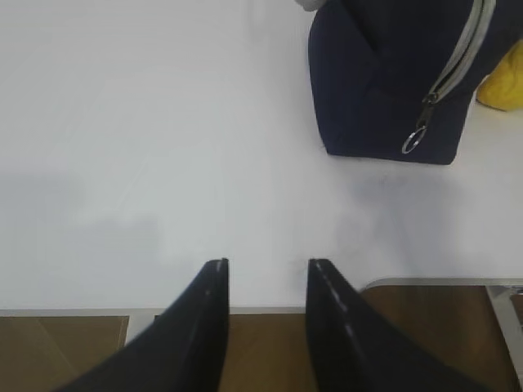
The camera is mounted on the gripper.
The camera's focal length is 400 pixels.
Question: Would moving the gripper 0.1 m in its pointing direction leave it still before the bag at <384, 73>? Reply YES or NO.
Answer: YES.

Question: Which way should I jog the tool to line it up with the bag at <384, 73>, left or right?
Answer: right

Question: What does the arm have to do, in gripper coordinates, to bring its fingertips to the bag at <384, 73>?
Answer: 0.089 m to the right, 0.044 m up, 0.219 m forward.

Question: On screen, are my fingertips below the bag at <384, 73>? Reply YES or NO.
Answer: YES.

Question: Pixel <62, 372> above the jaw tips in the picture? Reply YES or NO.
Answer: NO.

